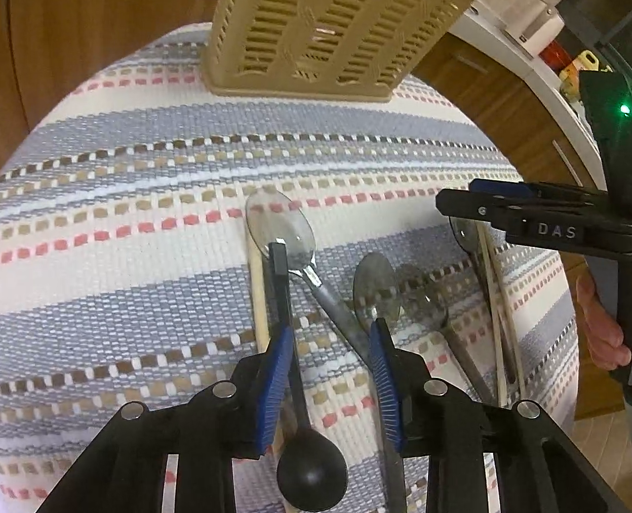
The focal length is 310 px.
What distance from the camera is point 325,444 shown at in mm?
133

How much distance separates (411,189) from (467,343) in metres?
0.130

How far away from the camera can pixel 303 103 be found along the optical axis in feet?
0.767

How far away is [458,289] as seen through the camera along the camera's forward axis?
22.2 cm

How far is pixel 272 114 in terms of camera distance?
0.706 feet

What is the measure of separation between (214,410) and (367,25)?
0.241 m

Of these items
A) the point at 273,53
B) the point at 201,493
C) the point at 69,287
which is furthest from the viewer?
the point at 273,53

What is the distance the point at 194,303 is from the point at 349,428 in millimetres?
106

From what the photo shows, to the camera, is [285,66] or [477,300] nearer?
[285,66]

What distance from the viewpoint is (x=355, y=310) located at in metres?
0.179

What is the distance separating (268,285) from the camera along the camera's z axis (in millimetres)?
165

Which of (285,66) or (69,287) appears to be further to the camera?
(285,66)

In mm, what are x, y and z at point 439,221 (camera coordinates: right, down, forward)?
(102, -29, 243)

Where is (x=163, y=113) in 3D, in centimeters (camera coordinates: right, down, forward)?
(-10.6, -9.7, 17.9)

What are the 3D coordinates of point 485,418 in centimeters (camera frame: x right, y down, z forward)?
(4.3, 4.2, 6.4)

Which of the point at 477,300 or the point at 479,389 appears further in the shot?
the point at 477,300

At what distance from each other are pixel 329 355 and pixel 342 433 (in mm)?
45

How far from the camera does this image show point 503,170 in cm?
34.0

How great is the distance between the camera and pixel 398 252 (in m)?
0.211

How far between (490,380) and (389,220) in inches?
5.93

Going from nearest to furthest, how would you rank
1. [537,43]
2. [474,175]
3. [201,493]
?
1. [201,493]
2. [474,175]
3. [537,43]

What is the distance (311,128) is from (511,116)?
30.93 inches

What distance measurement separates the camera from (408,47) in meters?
0.213
